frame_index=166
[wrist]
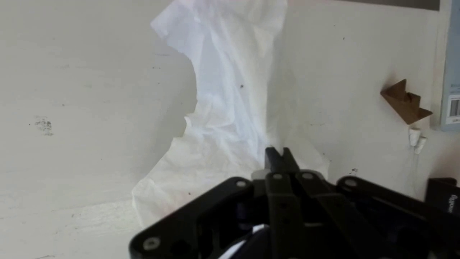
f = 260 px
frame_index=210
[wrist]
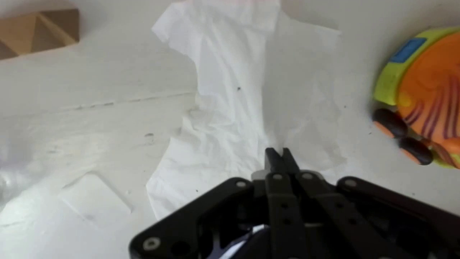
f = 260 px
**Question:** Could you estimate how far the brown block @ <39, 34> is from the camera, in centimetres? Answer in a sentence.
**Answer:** The camera is separated from the brown block @ <39, 34> by 16.0 cm.

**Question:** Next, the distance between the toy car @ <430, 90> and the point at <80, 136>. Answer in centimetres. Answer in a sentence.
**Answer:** Going straight from the toy car @ <430, 90> to the point at <80, 136> covers 25.4 cm.

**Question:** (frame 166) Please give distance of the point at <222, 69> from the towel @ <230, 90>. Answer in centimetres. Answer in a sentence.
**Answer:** The segment joining the point at <222, 69> and the towel @ <230, 90> has a length of 1.6 cm.

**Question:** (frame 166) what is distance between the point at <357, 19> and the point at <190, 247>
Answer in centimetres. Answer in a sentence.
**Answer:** From the point at <357, 19> to the point at <190, 247> it is 28.9 cm.

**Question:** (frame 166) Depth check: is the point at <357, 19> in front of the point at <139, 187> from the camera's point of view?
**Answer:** No.

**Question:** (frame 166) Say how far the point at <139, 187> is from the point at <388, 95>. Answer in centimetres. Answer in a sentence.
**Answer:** From the point at <139, 187> to the point at <388, 95> it is 28.4 cm.

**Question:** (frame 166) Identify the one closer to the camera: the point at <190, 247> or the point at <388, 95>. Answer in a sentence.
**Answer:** Checking the point at <190, 247> against the point at <388, 95>, the one with less depth is the point at <190, 247>.

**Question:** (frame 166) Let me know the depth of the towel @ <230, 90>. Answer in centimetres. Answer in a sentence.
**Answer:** From where the picture was taken, the towel @ <230, 90> is about 18.6 cm away.

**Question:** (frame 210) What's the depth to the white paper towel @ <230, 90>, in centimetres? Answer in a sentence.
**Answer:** The camera depth at the white paper towel @ <230, 90> is 18.6 cm.

